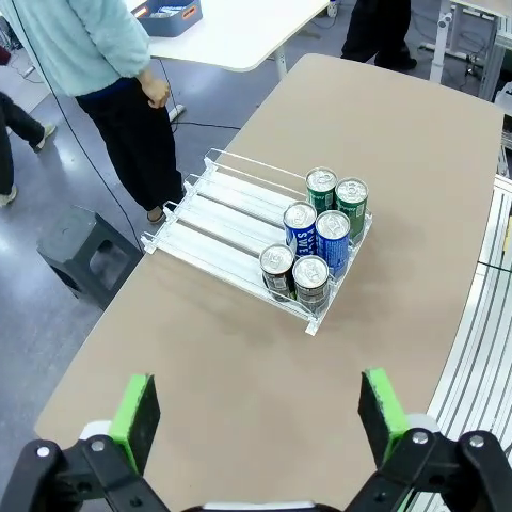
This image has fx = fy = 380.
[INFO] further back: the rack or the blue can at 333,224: rack
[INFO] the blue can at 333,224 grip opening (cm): 4.7
